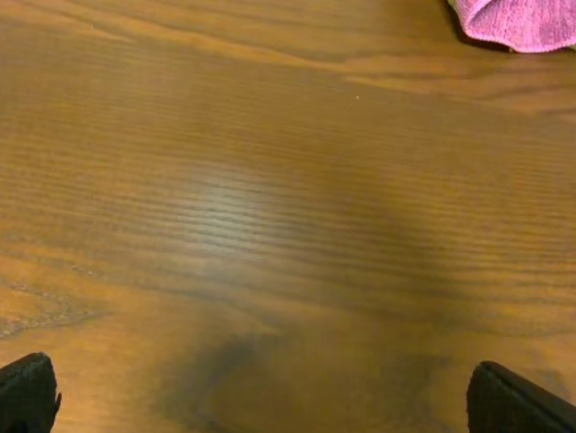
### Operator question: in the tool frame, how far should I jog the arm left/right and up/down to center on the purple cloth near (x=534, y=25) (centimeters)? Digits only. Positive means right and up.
(20.8, 8.3)

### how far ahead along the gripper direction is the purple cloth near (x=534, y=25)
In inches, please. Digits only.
11.3

